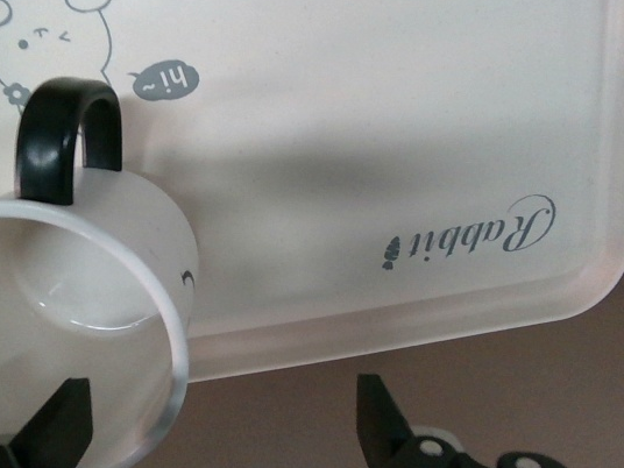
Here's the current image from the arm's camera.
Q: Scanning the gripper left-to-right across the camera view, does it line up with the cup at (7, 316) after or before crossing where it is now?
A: before
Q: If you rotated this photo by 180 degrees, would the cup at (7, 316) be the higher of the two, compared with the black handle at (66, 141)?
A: yes
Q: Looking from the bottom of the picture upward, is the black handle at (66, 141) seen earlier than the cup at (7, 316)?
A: no
